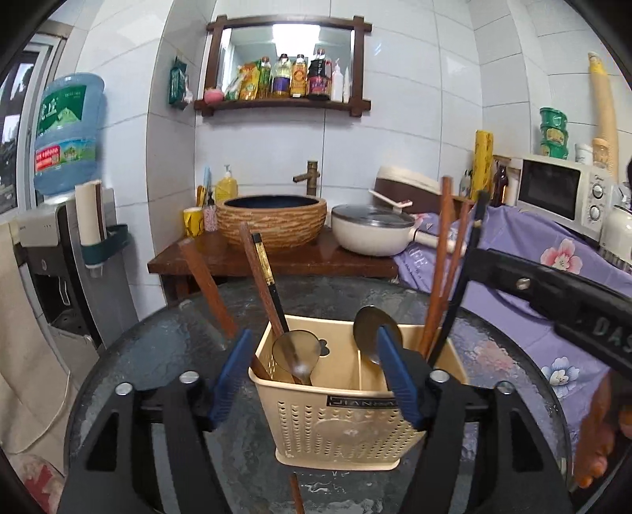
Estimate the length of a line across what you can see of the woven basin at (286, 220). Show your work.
Physical span ≈ 34.3 cm
Edge pixels: (217, 222), (323, 222)
Span in the image = 323 - 217 = 106 px
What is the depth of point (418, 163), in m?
1.05
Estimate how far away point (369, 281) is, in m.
0.61
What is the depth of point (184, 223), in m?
0.91
